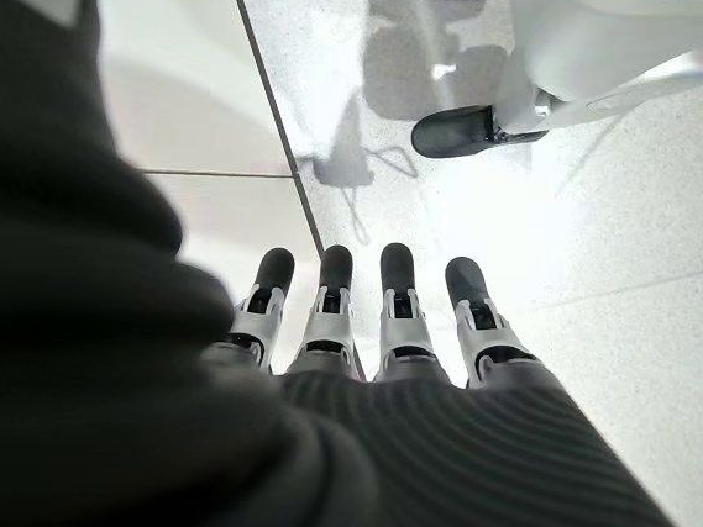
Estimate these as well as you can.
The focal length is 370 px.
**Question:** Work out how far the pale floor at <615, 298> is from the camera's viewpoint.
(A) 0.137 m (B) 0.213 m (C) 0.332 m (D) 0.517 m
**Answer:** (D)

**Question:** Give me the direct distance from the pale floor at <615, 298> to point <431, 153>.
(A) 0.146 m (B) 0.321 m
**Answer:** (B)

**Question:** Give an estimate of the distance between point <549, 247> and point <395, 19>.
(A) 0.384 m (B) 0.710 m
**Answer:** (A)

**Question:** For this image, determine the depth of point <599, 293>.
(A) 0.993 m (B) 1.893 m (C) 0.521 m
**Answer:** (C)

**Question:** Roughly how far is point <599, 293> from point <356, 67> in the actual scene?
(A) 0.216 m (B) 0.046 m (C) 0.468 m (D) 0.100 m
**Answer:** (C)

